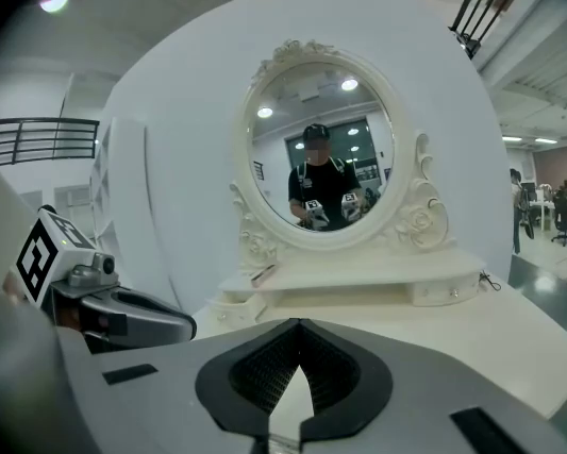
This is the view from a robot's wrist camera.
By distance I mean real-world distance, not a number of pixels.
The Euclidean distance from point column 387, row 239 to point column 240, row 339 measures 434 mm.
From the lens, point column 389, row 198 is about 365 mm away.
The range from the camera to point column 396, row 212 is 358 mm.
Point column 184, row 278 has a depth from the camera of 866 mm.
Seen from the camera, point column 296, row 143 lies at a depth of 485 mm.
